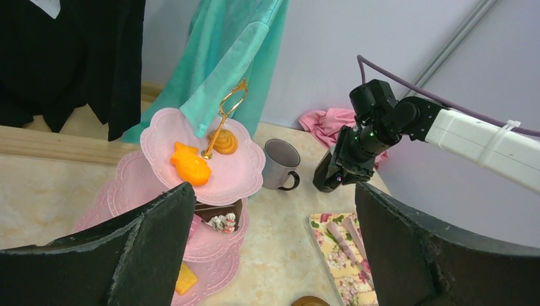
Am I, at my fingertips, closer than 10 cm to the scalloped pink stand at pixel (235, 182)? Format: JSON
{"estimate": false}
